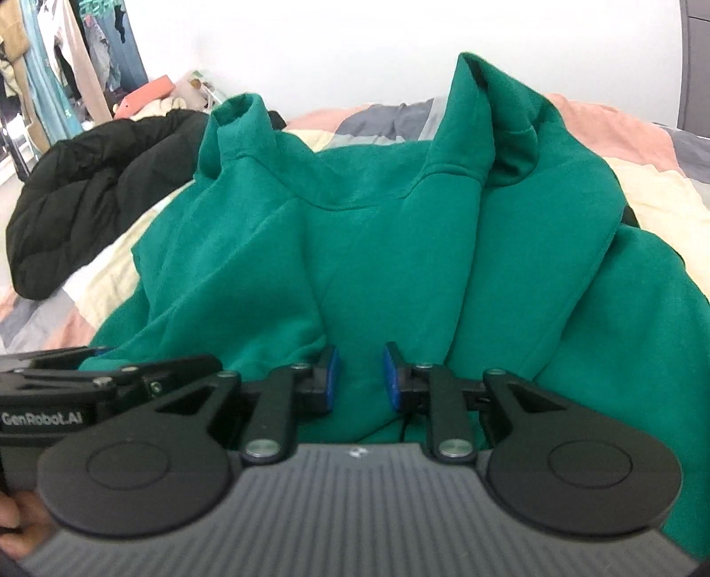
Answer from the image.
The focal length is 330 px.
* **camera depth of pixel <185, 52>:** 55.1in.
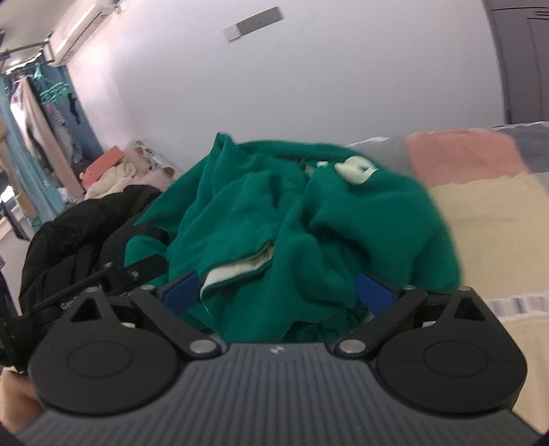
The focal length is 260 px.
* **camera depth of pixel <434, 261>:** 8.9in.
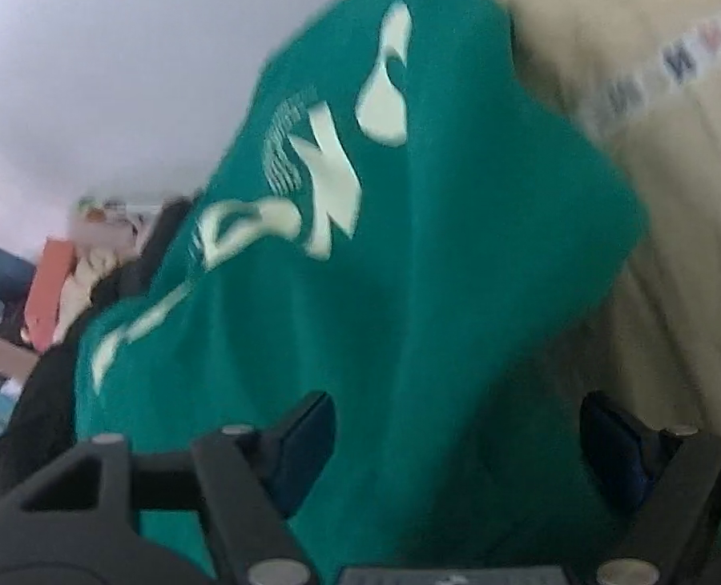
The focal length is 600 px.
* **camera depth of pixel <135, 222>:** 78.4in.
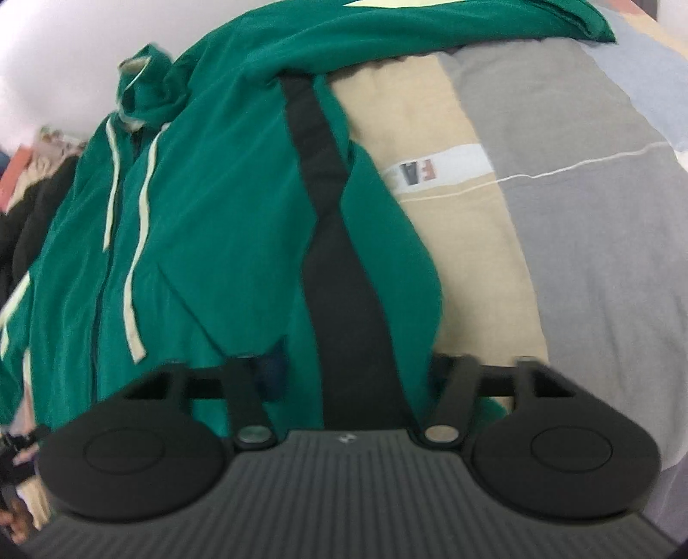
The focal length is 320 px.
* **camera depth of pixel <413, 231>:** 6.4in.
